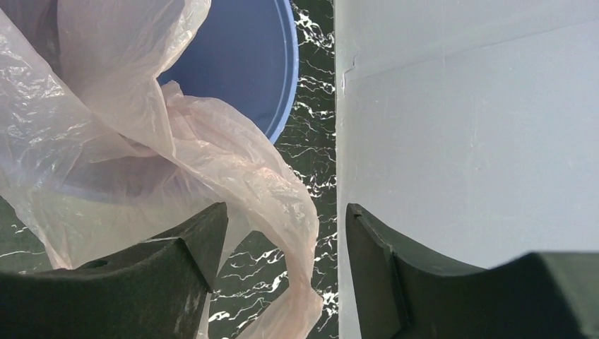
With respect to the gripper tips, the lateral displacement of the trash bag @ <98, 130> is 9.3 cm to the left.
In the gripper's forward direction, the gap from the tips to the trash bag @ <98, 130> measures 3.3 cm.
